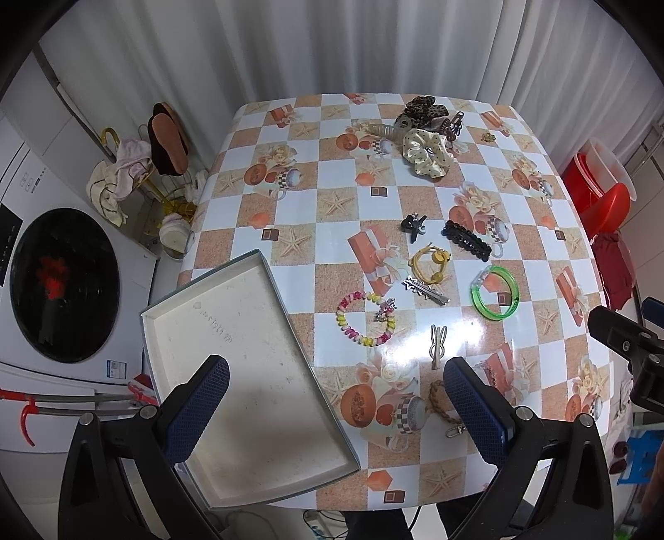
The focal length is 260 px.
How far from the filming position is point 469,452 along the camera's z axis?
0.242 metres

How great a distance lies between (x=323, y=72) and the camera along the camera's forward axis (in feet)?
1.988

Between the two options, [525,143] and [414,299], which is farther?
[525,143]

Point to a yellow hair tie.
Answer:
(430, 262)

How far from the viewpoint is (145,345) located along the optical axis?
0.921ft

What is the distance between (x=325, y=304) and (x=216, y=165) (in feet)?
1.174

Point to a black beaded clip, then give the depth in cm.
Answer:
[468,240], 33.4 cm

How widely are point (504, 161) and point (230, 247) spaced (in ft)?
1.774

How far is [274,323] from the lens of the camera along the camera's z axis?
31.5cm

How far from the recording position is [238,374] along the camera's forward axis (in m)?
0.293

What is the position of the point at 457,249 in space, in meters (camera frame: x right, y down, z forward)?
(0.176, -0.049, 0.337)

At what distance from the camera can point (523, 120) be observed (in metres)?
0.435

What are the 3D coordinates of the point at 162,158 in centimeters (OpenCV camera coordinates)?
(-55.5, -40.1, 61.1)

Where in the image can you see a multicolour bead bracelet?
(365, 319)

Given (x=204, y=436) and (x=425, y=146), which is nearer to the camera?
(x=204, y=436)

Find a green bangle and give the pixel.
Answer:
(495, 293)

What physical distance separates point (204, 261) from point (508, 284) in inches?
17.99

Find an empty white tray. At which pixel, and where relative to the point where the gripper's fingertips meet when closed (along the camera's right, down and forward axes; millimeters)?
(249, 366), offset (-106, 68, 166)

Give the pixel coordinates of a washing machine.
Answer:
(62,287)

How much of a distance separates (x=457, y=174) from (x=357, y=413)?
409mm

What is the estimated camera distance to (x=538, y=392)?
0.255 meters

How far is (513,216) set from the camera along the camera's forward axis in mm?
350

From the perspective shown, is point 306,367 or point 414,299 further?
point 414,299
